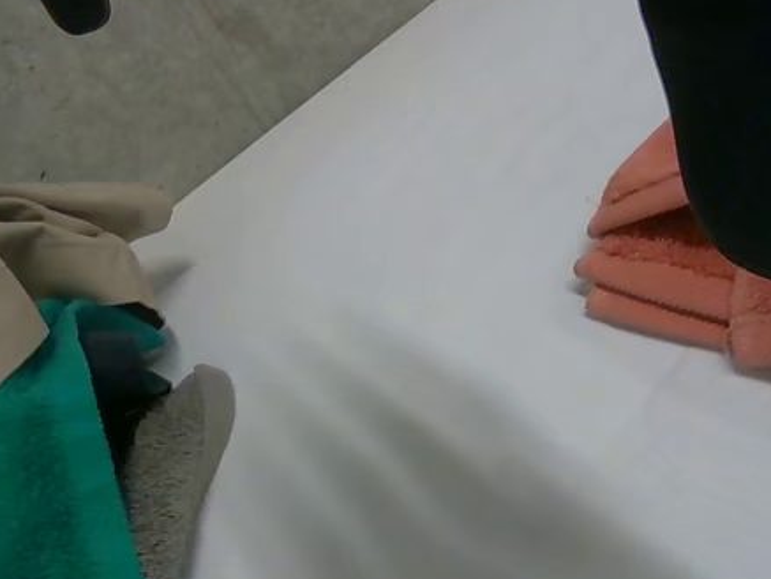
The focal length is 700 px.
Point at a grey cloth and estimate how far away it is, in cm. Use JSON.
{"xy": [184, 433], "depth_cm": 30.6}
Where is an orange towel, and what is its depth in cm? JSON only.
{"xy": [655, 270], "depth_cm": 25.6}
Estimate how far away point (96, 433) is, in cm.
25.4
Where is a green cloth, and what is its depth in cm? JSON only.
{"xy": [20, 521], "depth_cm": 23.3}
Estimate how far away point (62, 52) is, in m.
0.631
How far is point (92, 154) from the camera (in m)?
0.657
